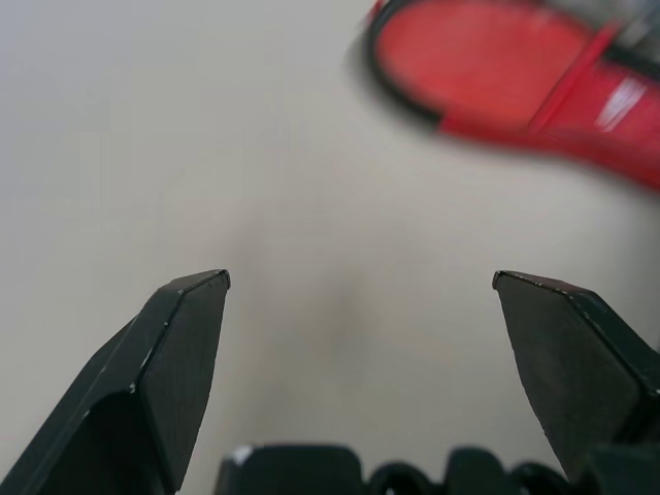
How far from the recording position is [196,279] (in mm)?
85

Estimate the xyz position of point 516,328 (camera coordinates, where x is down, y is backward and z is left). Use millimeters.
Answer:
(18, -94, -43)

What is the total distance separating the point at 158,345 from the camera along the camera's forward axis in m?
0.063

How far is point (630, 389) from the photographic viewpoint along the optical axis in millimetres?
59

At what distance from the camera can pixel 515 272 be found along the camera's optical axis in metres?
0.099

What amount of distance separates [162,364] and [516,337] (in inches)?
2.97

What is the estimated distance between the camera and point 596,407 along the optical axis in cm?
6.6

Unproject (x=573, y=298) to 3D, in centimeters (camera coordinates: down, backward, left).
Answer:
(0.9, -7.4, -4.5)

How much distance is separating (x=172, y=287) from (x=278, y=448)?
0.038m

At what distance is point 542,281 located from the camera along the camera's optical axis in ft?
0.282

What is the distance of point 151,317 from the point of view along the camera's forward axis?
0.069m

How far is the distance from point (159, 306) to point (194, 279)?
15 millimetres

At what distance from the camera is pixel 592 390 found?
67mm

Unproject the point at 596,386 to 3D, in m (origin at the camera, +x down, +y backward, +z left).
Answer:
(0.022, -0.066, -0.044)

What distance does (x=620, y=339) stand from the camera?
0.212 feet
